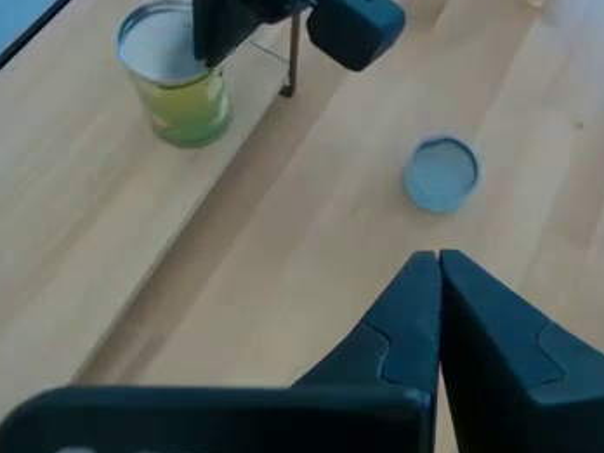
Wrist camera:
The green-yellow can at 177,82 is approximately 4.9 centimetres in width.
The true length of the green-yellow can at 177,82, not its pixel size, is 11.4 centimetres.
